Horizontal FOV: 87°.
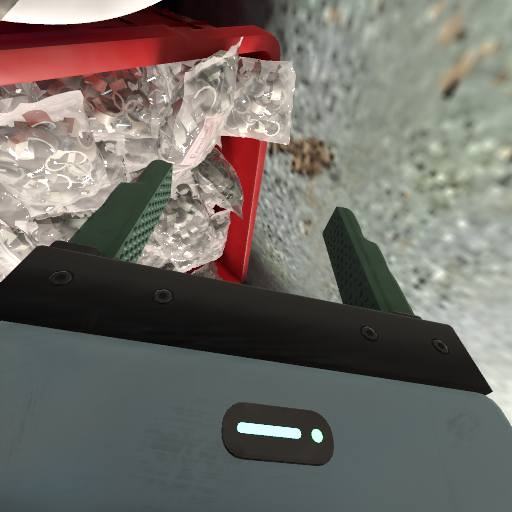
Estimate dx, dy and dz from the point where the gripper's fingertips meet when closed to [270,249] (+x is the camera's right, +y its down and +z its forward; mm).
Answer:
(35, 15, 480)

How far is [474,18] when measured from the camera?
209 millimetres

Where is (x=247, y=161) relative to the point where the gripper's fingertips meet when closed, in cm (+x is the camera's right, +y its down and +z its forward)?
(-1.3, -12.9, 30.5)

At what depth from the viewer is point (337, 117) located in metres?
0.336

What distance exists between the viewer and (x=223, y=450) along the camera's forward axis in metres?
0.041

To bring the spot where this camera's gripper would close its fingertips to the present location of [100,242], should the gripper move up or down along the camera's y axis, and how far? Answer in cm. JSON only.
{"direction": "down", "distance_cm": 2.6}

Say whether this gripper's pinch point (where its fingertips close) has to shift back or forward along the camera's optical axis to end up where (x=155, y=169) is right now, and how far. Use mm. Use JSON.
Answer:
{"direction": "back", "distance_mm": 25}

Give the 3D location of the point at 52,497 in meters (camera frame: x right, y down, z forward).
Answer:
(-0.025, 0.029, 0.033)

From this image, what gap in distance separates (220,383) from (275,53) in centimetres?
38.5

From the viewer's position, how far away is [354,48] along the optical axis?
0.283 metres

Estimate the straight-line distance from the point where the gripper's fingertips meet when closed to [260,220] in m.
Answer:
0.452

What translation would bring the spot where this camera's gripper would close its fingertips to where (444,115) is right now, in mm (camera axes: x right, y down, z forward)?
(178, -102, 104)

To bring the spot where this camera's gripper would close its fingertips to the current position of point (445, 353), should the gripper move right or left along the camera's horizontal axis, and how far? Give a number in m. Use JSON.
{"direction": "right", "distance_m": 0.050}

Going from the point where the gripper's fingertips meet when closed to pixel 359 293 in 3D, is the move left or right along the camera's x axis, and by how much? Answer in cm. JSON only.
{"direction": "right", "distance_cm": 4.3}

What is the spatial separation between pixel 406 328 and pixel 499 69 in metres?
0.264

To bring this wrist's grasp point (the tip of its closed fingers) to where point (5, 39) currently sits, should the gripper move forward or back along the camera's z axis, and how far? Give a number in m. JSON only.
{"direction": "forward", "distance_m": 0.039}

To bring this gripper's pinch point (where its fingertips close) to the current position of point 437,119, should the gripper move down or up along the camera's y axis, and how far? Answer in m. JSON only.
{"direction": "up", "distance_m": 0.101}

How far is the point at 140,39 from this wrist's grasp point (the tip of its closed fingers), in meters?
0.196

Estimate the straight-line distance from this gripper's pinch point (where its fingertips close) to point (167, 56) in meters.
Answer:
0.200
